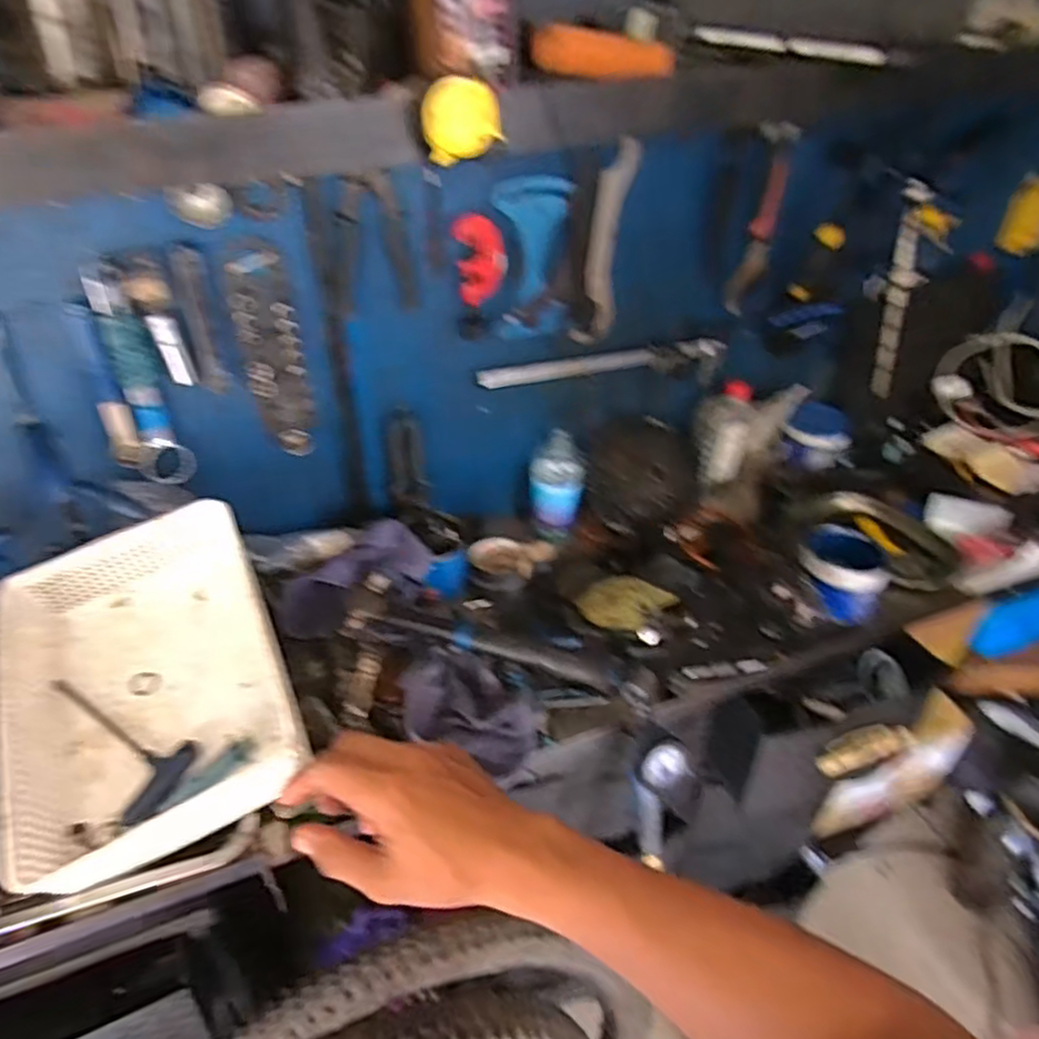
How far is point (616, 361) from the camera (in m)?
1.015
